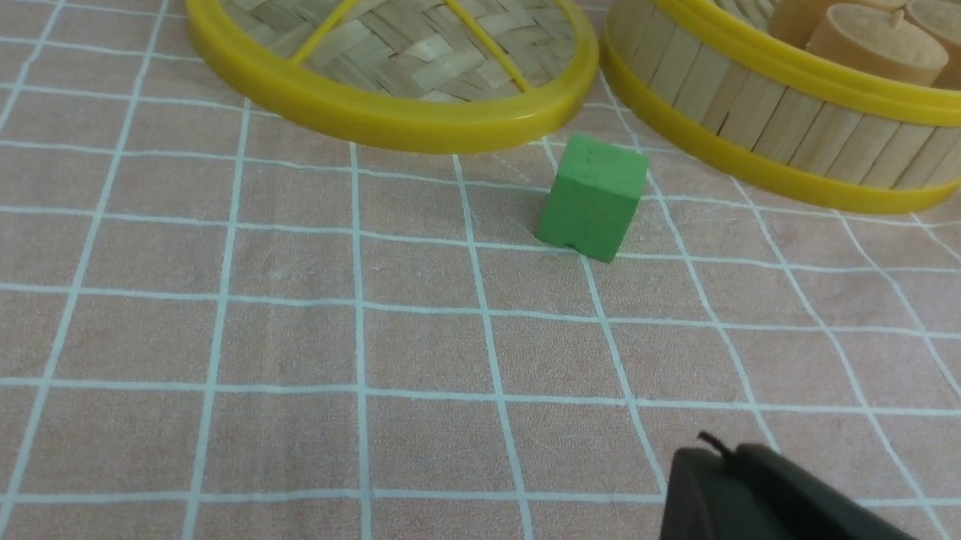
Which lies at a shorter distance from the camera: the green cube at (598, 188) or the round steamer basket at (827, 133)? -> The green cube
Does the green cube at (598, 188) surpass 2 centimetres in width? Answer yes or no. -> Yes
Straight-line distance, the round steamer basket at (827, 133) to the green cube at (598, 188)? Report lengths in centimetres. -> 13.7 centimetres
